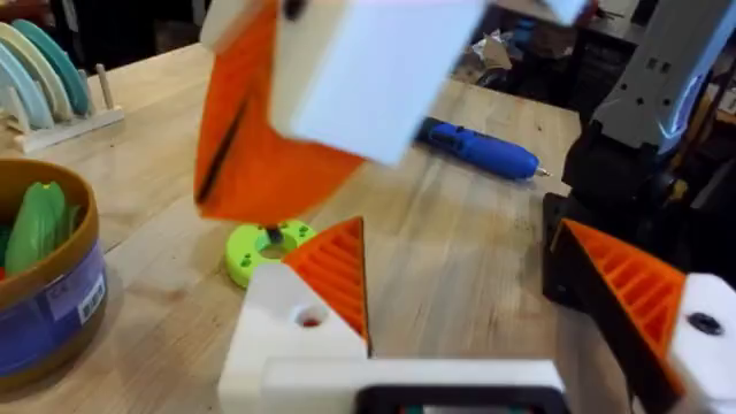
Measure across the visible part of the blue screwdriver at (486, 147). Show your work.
Actual size ≈ 4.3 cm
Edges: (479, 166), (490, 137)
Size in the image = √((490 − 479)² + (166 − 137)²) = 31 px
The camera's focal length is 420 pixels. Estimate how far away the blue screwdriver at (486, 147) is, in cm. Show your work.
Distance = focal length × actual size / size in the image = 420 × 4.3 / 31 = 58.3 cm
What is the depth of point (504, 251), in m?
0.460
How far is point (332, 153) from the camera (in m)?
0.103
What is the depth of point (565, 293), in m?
0.399
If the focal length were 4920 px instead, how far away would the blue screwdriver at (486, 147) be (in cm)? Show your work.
Distance = focal length × actual size / size in the image = 4920 × 4.3 / 31 = 682.5 cm
